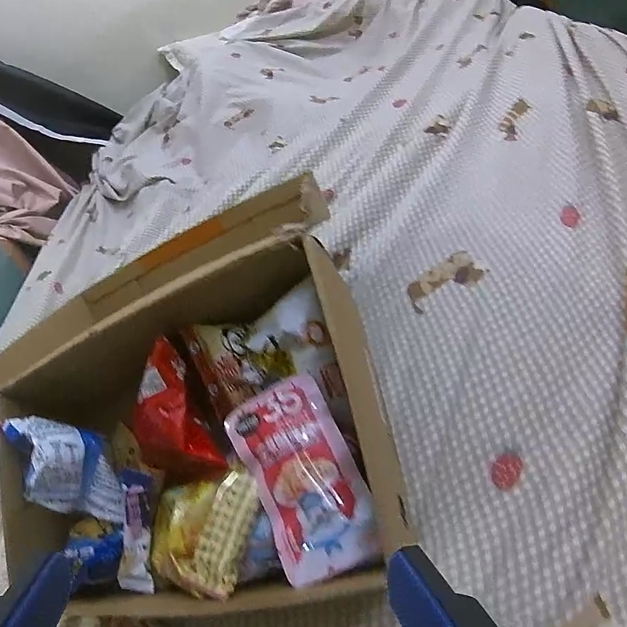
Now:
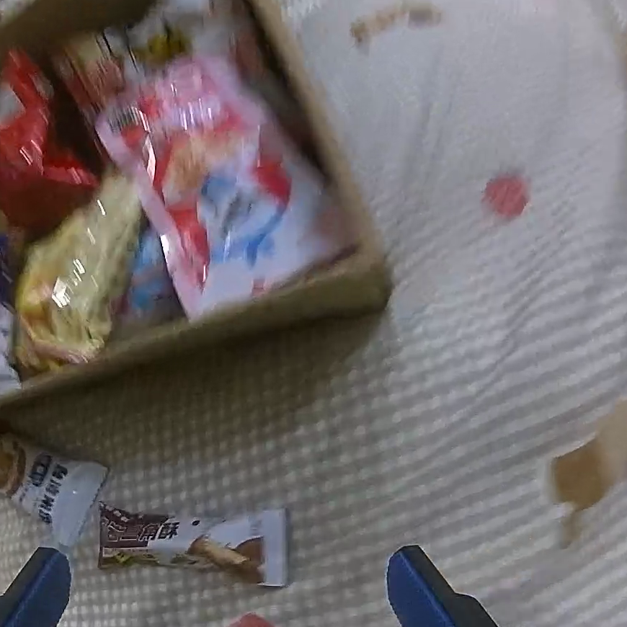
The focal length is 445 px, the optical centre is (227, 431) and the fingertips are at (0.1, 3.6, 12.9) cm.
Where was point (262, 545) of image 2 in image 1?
out of view
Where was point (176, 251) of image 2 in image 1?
[282, 537]
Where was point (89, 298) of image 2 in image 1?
[224, 558]
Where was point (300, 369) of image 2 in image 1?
[353, 602]
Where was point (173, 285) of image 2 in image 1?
[279, 560]
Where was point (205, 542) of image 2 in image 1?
out of view
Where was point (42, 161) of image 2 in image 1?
[183, 438]
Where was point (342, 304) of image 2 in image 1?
[379, 585]
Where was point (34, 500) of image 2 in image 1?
out of view
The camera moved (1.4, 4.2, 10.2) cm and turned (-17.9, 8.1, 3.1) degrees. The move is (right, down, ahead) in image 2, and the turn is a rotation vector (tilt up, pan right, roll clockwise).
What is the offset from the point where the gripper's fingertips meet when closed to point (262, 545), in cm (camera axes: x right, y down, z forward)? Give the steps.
Same point in image 1: out of view, so can't triangulate
Depth ≈ 16.2 cm
Right of the camera = (x − centre x) × depth / focal length = (262 − 227) × 16.2 / 445 = 1.3 cm
Down from the camera = (y − centre y) × depth / focal length = (545 − 431) × 16.2 / 445 = 4.2 cm
From the fingertips = (right, down, depth) − fingertips = (1.3, 4.2, 16.2) − (0.1, 3.6, 12.9) = (1.2, 0.6, 3.3) cm
Between the fingers? no
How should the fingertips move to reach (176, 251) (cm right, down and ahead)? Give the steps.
Same point in image 1: (282, 537)
Lens distortion: too large to triangulate
Depth ≈ 13.9 cm
Right of the camera ≈ -1.7 cm
Down from the camera ≈ -6.0 cm
From the fingertips = (right, down, depth) − fingertips = (-1.7, -6.0, 13.9) − (0.1, 3.6, 12.9) = (-1.8, -9.6, 1.0) cm
Between the fingers? no
